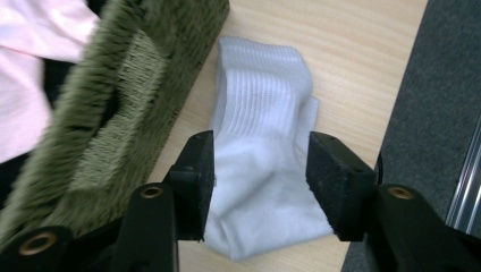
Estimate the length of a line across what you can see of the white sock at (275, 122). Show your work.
Real size ≈ 16.2 cm
Endpoints: (267, 252), (280, 46)
Size in the image = √((280 − 267)² + (252 − 46)²) = 206 px
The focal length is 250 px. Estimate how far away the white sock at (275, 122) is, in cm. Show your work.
Distance = focal length × real size / size in the image = 250 × 16.2 / 206 = 19.7 cm
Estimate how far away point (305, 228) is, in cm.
18.2
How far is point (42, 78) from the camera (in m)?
0.196
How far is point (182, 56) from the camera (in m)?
0.159
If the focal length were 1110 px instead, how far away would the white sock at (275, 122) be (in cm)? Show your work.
Distance = focal length × real size / size in the image = 1110 × 16.2 / 206 = 87.3 cm
